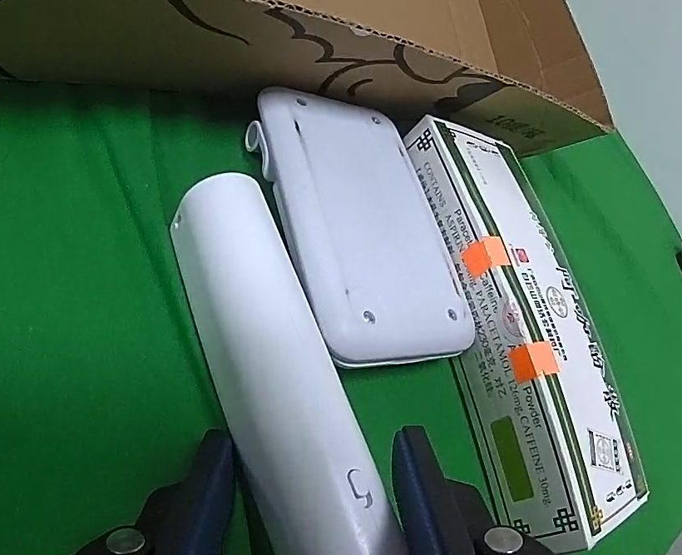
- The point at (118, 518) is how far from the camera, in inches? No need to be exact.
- 4in.
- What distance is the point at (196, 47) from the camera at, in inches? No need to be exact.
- 6in.
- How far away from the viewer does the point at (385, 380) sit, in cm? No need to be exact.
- 18cm.
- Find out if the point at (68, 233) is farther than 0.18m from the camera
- No.
